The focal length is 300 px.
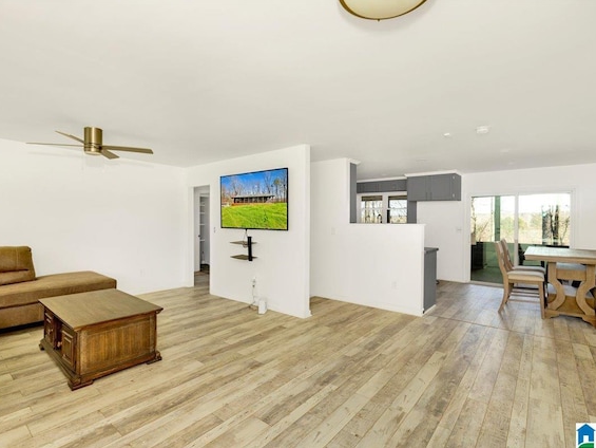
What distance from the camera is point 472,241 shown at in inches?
257

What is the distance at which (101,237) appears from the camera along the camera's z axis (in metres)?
5.13

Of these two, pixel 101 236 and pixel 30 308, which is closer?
pixel 30 308

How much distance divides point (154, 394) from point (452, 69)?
3.26 meters

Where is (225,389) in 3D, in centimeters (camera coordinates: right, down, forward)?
(-58, 132, 241)

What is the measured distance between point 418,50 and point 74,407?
3387mm

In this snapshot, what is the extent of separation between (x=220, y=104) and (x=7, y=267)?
368 centimetres

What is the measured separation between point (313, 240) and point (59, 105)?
13.0 feet

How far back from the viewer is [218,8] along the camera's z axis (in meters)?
1.51

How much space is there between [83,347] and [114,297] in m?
0.79

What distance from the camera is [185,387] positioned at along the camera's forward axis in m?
2.45

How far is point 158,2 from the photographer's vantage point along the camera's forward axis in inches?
57.6

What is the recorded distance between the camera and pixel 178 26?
165cm

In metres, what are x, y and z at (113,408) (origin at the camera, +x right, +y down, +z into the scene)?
(-1.33, 1.33, 2.19)

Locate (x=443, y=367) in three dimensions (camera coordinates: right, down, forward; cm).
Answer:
(135, 132, 272)

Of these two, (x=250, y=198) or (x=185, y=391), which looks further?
(x=250, y=198)

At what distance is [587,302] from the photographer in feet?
13.3

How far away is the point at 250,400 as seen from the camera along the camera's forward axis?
225 cm

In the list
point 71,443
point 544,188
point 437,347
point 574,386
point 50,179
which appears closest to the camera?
point 71,443

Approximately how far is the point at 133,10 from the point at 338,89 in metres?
1.46

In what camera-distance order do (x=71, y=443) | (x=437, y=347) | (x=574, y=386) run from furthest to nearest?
(x=437, y=347) > (x=574, y=386) > (x=71, y=443)

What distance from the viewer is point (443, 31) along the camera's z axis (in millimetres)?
1633

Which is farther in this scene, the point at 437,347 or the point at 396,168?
the point at 396,168
